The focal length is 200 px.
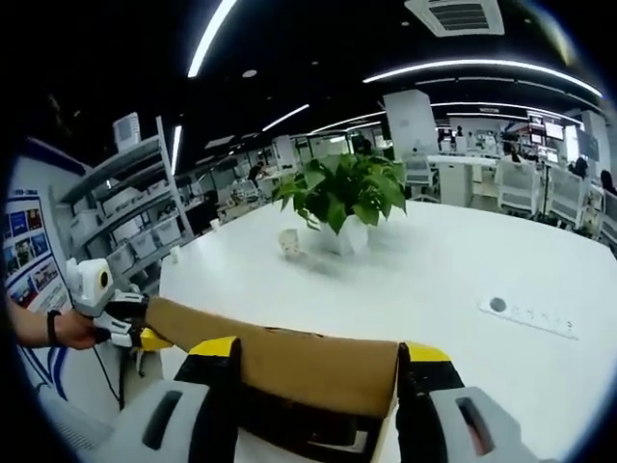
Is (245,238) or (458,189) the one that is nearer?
(245,238)

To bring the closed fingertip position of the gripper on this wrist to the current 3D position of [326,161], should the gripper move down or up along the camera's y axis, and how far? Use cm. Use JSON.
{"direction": "up", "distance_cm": 25.8}

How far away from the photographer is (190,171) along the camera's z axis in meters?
4.816

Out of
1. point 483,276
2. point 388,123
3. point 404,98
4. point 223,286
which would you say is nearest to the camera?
point 483,276

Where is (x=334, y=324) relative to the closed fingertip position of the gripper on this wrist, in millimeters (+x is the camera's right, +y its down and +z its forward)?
(20, 96, 257)

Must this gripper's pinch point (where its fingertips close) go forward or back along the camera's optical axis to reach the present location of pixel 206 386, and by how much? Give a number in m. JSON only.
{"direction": "back", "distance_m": 0.071}

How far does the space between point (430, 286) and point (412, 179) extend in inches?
114.19

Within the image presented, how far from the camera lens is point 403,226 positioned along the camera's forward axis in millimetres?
711

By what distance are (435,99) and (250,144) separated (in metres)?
5.758

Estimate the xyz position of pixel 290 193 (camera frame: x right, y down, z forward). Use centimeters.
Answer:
(-7.9, -15.5, 56.1)

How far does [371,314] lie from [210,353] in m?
0.351

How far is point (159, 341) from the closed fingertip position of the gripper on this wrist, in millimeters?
228

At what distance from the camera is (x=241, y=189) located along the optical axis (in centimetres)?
499.0

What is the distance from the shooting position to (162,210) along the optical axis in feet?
13.485

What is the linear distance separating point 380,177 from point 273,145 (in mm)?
6079

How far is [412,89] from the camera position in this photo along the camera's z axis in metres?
3.635

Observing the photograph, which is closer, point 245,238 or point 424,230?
point 424,230

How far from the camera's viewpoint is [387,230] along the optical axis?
714mm

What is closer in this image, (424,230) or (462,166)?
(424,230)

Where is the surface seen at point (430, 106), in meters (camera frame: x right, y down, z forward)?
(2.995, -3.787, 3.858)

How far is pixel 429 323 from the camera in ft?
1.050

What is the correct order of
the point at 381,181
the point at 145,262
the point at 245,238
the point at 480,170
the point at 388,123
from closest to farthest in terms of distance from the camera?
the point at 381,181
the point at 245,238
the point at 145,262
the point at 480,170
the point at 388,123

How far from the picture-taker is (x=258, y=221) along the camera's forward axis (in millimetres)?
1241

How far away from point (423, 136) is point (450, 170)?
2681mm

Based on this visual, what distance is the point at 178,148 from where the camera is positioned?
368.7 centimetres

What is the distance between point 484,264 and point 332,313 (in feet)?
1.357

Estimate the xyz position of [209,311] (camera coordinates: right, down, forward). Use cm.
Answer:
(-31.0, 18.0, 50.4)
